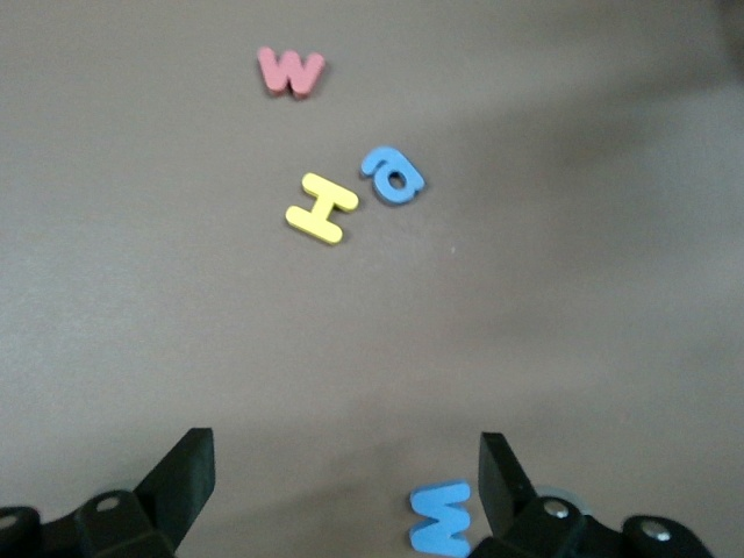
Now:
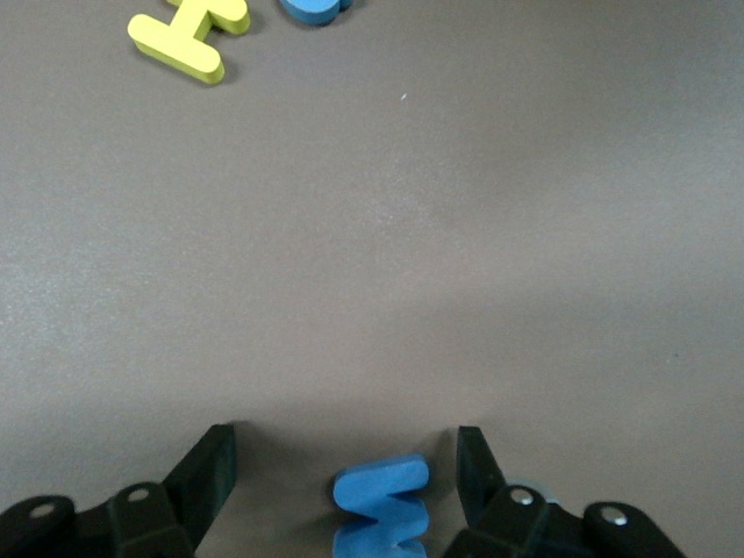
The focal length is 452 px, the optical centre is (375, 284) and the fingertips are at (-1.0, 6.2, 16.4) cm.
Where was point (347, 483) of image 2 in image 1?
[419, 497]
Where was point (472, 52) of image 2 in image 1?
[496, 220]
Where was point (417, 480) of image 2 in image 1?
[463, 495]
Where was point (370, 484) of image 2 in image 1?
[433, 498]
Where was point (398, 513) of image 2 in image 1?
[451, 516]
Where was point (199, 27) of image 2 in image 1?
[329, 213]
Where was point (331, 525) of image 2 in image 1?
[408, 523]
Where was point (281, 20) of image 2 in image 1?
[376, 201]
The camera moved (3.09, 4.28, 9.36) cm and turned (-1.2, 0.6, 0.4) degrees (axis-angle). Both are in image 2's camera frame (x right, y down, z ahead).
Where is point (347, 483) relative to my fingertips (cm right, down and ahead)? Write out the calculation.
In image 1: (419, 497)
Lens distortion: small
Without the rotation = (419, 497) rotated by (1.2, -0.6, -0.4) degrees = (415, 485)
Shift in x = 415 - 347 = 68 px
Pixels from centre = 415 - 375 = 40 px
Depth = (focal length * move right - pixels from centre * move ahead) / shift = (452 * 3.09 - 40 * 9.36) / 68 = (1396.68 - 374.4) / 68 = 1022.28 / 68 = 15.0 cm
Right of the camera = (x - centre x) * depth / focal length = (347 - 375) * 15.0 / 452 = -0.9 cm
Down from the camera = (y - centre y) * depth / focal length = (483 - 284) * 15.0 / 452 = 6.6 cm
Offset = (right, down, depth) - fingertips = (-0.9, 6.6, 15.0) - (-1.0, 6.2, 16.4) = (0.1, 0.4, -1.4) cm
Is that point where the fingertips would close? yes
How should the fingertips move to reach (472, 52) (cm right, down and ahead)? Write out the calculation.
In image 1: (496, 220)
Lens distortion: small
Without the rotation = (496, 220) rotated by (1.2, -0.6, -0.4) degrees = (491, 210)
Shift in y = 210 - 52 = 158 px
Pixels from centre = 210 - 284 = -74 px
Depth = (focal length * move down - pixels from centre * move ahead) / shift = (452 * 4.28 - (-74) * 9.36) / 158 = (1934.56 - (-692.64)) / 158 = 2627.2 / 158 = 16.6 cm
Right of the camera = (x - centre x) * depth / focal length = (472 - 375) * 16.6 / 452 = 3.6 cm
Down from the camera = (y - centre y) * depth / focal length = (52 - 284) * 16.6 / 452 = -8.5 cm
Offset = (right, down, depth) - fingertips = (3.6, -8.5, 16.6) - (-1.0, 6.2, 16.4) = (4.6, -14.7, 0.2) cm
Is that point where the fingertips would close? no
